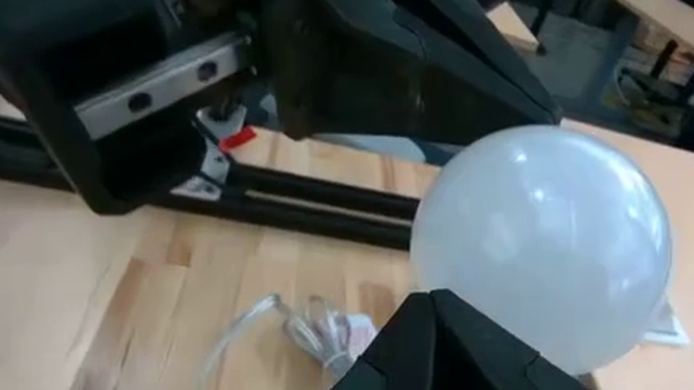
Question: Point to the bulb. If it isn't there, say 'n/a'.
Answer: (543,245)

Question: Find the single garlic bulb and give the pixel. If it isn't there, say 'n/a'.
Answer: n/a

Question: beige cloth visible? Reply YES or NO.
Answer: NO

